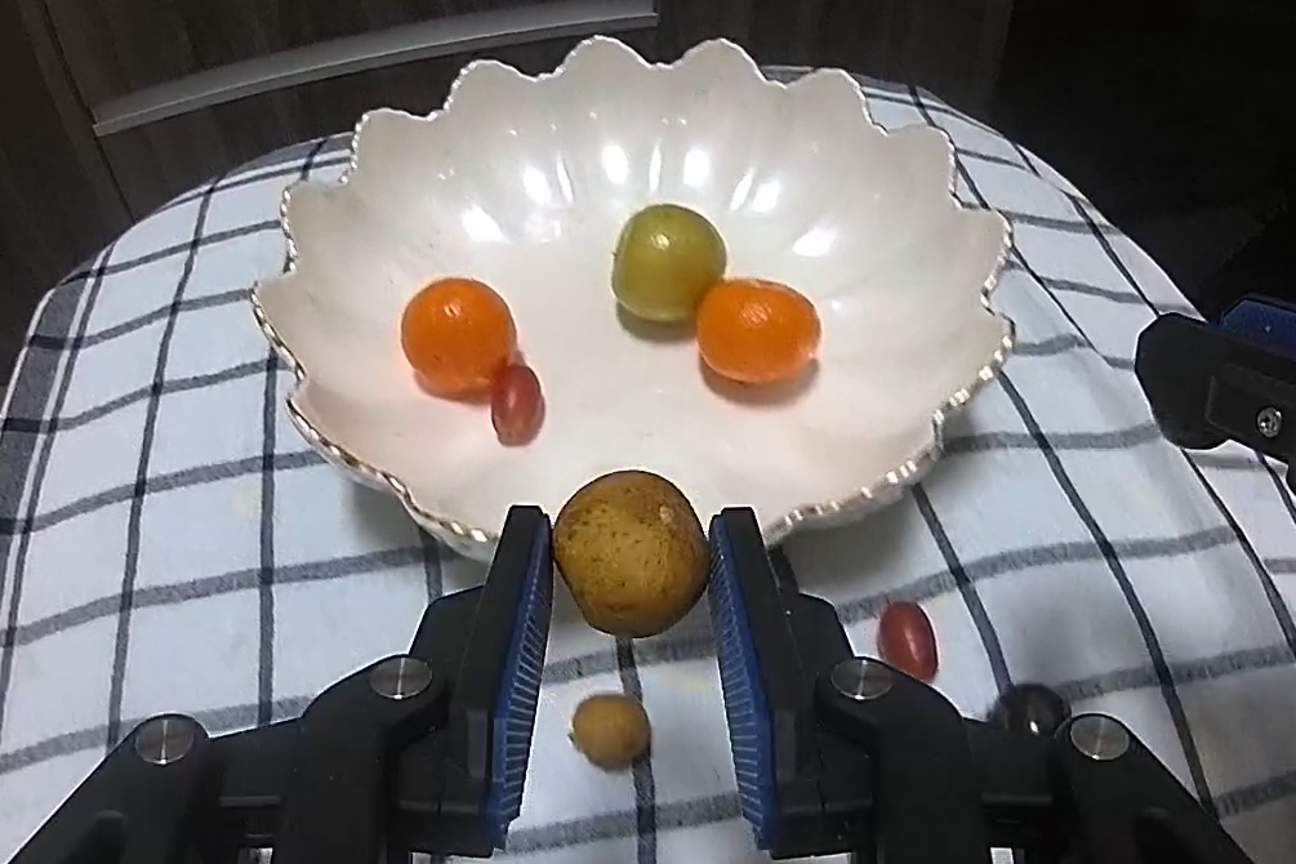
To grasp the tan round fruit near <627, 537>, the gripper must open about 0.022 metres.
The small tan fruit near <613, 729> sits 0.204 metres from the camera.
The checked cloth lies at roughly 0.259 metres from the camera.
